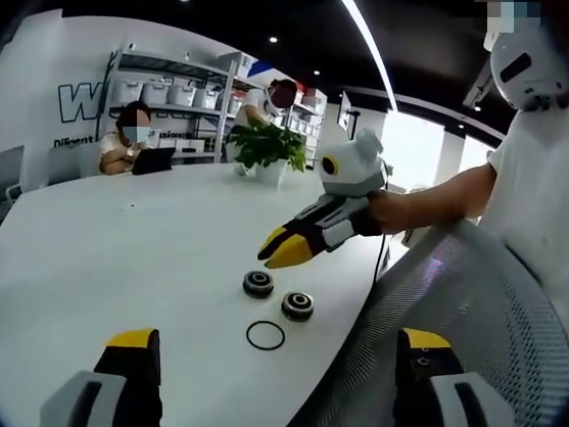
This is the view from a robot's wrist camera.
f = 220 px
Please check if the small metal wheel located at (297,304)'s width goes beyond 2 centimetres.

Yes

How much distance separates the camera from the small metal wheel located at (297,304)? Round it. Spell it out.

Twenty-six centimetres

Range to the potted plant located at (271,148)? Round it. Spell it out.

Eighty-nine centimetres

